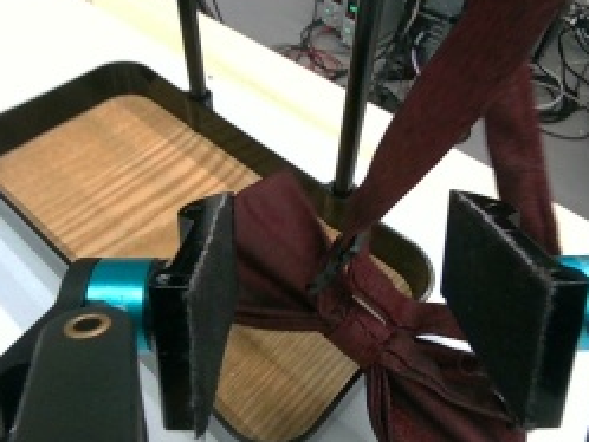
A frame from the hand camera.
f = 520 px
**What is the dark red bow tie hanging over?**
The bow tie is hanging over the black-rimmed tray with the wood-look base.

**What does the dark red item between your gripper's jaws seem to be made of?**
It seems to be made of woven fabric.

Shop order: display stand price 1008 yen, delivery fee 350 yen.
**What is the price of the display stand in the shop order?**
The display stand costs 1008 yen.

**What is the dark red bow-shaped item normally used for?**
Wearing around the neck with formal clothes

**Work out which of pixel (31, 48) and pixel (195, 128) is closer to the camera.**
pixel (195, 128)

